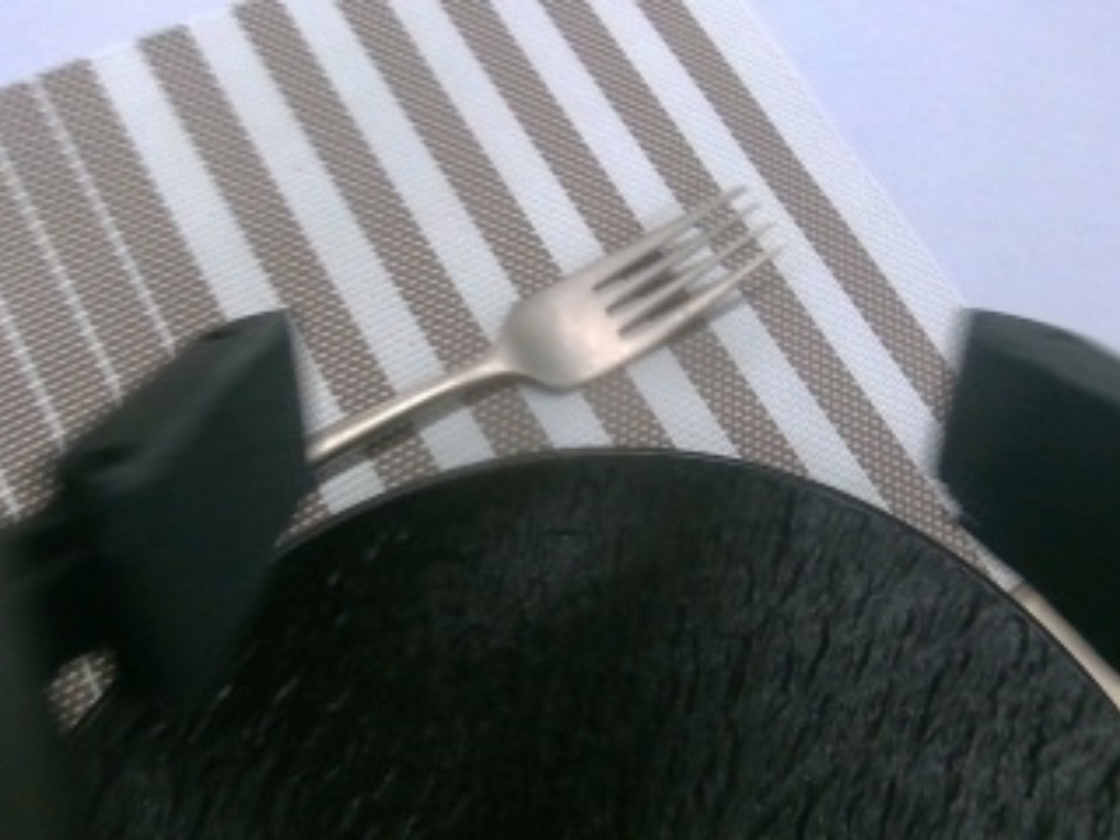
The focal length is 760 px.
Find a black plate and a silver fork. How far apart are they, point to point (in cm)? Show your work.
Black plate: pixel (610, 642), depth ≈ 13.2 cm
Silver fork: pixel (624, 302), depth ≈ 17.0 cm
Gap across the image ≈ 6.5 cm
Depth gap = 17.0 - 13.2 = 3.8 cm
Distance = √(gap across the image² + depth gap²) = √(6.5² + 3.8²) = 7.5 cm
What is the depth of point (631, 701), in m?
0.13
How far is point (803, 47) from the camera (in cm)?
19.8
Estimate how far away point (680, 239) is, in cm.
17.7
